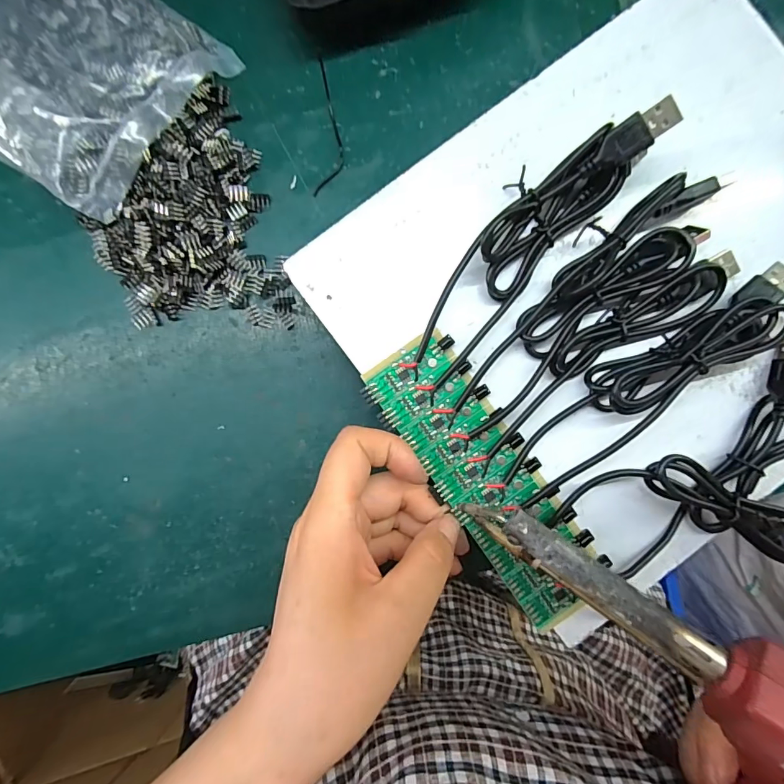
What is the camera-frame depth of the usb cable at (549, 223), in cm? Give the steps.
Edge pixels: (667, 95), (411, 368)
Real size across the line of sight ~ 16.0 cm
Size in pixels = sqrt((667 - 411)**2 + (368 - 95)**2) = 374 px
Focal length ~ 440 px
Distance from the camera = focal length * real size / size in pixels = 440 * 16.0 / 374 = 18.8 cm
